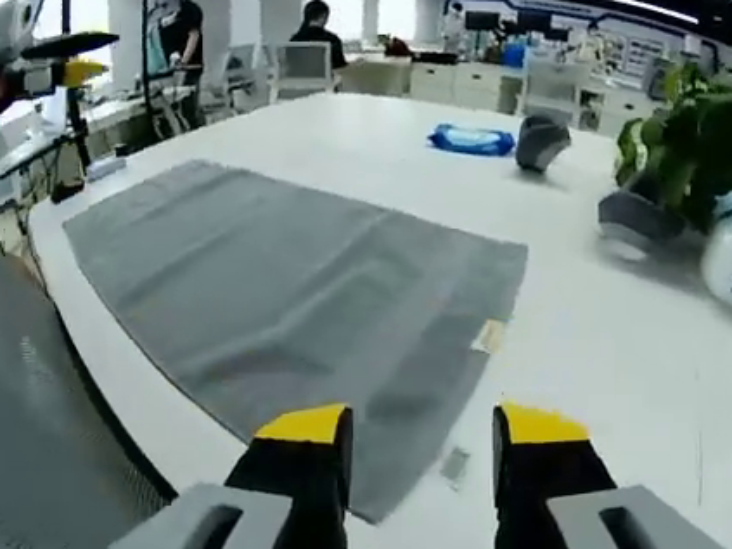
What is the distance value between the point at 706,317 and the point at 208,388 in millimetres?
496

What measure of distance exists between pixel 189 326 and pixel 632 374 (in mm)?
396

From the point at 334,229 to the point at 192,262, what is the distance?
7.06 inches

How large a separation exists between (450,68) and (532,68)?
0.652m

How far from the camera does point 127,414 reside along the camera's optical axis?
0.773 ft

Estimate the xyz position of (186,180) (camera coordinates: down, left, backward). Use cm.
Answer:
(-16.7, 34.4, -61.5)

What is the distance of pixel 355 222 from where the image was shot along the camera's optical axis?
458 mm

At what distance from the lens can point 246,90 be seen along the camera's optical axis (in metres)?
3.945

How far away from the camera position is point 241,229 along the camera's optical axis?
0.453 metres

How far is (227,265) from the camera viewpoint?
392 millimetres

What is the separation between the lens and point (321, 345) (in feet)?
0.979

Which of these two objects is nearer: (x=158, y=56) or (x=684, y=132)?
(x=684, y=132)

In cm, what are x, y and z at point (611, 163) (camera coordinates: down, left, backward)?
(-24.0, -54.0, -64.9)

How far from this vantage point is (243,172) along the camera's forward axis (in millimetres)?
625

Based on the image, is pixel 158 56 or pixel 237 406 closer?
pixel 237 406

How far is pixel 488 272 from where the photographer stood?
1.202 feet

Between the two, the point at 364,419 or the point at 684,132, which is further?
the point at 684,132
